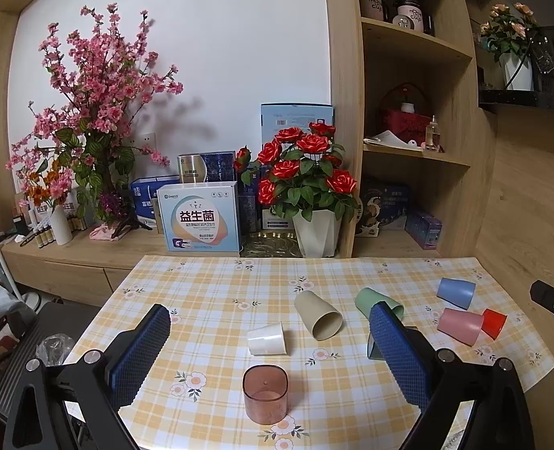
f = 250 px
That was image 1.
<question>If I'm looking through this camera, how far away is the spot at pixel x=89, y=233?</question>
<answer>approx. 99.8 cm</answer>
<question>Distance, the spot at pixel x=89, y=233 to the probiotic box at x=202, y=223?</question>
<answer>approx. 72.1 cm</answer>
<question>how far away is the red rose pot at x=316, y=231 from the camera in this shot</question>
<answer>approx. 74.2 cm</answer>
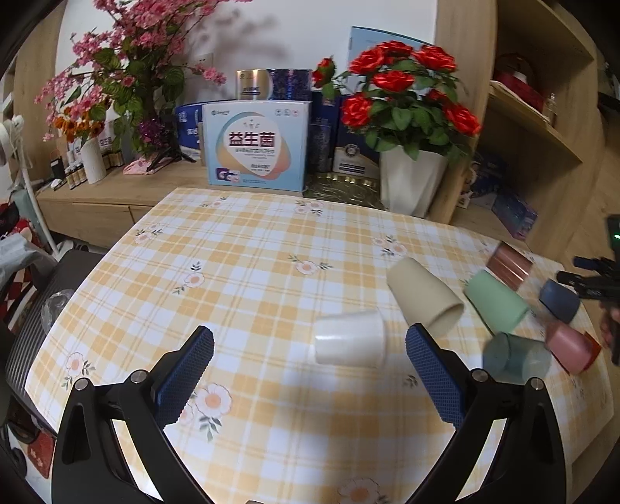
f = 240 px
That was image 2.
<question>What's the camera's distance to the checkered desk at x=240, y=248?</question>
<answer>approx. 38.1 cm</answer>
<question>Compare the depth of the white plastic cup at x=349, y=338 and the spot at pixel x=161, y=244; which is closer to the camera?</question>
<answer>the white plastic cup at x=349, y=338</answer>
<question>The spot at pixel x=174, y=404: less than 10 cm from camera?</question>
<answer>yes</answer>
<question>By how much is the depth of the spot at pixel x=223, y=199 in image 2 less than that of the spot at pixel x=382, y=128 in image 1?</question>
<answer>32.7 cm</answer>
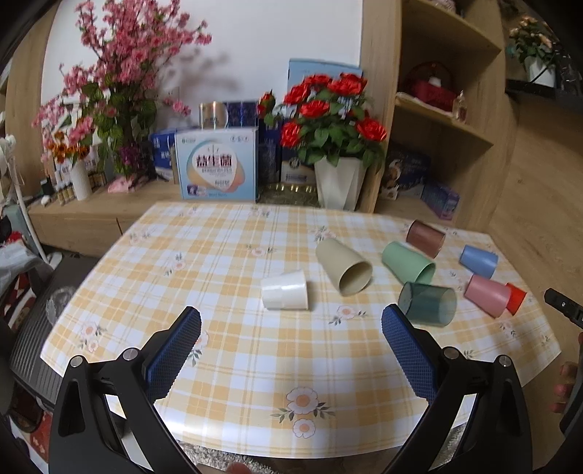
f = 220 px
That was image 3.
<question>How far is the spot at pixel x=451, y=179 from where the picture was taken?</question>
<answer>approx. 73.3 cm</answer>
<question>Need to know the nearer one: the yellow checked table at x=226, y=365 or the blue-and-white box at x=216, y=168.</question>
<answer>the yellow checked table</answer>
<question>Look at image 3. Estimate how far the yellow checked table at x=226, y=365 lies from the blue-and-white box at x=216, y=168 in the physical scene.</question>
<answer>approx. 59.6 cm</answer>
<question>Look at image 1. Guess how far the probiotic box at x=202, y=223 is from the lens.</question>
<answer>approx. 81.7 cm</answer>
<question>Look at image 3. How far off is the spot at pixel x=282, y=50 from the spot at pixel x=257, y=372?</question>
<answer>approx. 101.5 cm</answer>
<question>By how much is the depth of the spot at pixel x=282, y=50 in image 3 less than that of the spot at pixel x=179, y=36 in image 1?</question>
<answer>14.1 cm</answer>
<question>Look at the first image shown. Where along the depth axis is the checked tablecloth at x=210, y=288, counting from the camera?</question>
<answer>approx. 62.5 cm</answer>
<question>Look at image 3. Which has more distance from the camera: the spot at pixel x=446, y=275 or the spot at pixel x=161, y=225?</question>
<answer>the spot at pixel x=161, y=225</answer>
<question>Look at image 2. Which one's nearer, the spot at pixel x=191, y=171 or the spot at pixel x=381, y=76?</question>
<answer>the spot at pixel x=381, y=76</answer>
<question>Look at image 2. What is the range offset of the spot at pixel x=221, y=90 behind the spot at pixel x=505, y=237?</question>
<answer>approx. 11.8 cm</answer>
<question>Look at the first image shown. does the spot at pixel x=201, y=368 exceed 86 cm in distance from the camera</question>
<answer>no</answer>
